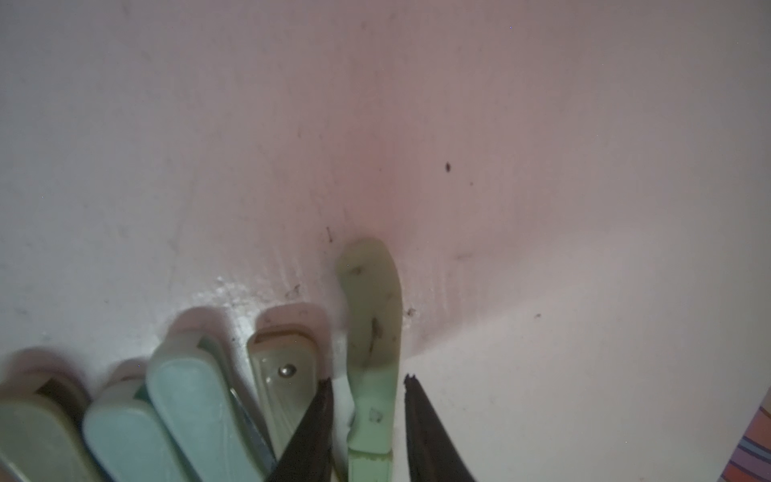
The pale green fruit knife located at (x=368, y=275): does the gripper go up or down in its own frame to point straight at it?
Up
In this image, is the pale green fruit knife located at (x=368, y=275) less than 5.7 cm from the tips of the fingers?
Yes
